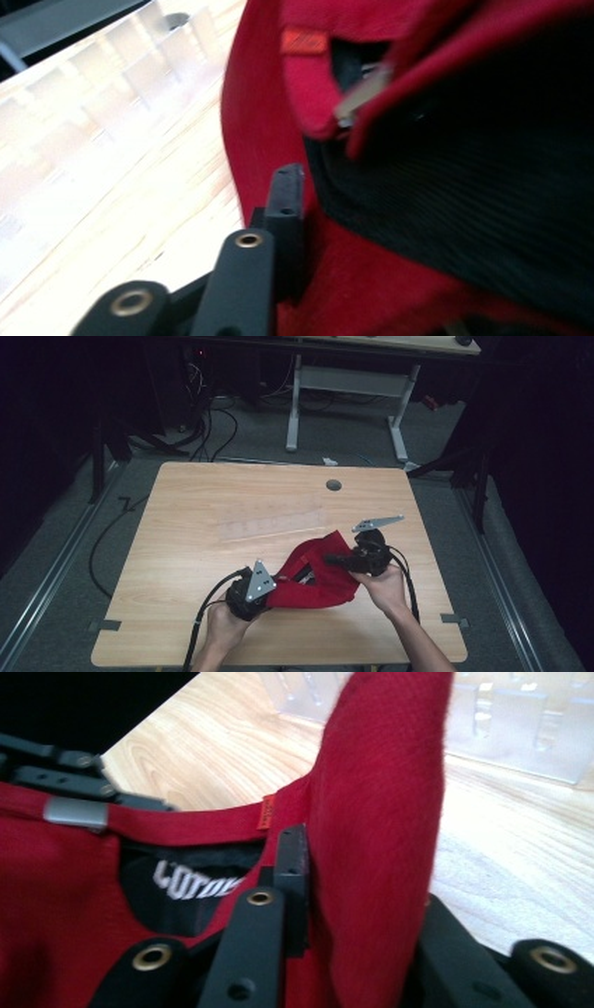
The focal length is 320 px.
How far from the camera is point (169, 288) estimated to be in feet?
0.703

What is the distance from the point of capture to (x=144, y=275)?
0.217 m

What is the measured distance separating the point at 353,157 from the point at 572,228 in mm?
59

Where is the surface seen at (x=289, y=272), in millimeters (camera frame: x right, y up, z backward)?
(-2, -27, -82)

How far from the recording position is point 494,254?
0.167 feet

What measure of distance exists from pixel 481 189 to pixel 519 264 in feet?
0.044

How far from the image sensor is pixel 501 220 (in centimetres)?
5.2

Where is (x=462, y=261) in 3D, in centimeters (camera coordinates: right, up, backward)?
(2.8, -1.6, -5.4)

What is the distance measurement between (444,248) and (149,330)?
0.172 ft

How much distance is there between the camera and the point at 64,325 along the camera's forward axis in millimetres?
177

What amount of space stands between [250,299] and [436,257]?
0.111 ft

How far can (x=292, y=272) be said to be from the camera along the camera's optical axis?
0.082 meters

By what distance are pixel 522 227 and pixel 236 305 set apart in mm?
48

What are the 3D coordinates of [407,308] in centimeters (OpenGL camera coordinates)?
(2.1, -2.7, -6.0)

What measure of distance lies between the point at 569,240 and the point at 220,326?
53mm

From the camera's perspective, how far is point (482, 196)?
0.180ft

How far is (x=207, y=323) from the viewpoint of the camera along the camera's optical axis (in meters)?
0.051

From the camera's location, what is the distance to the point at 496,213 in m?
0.053
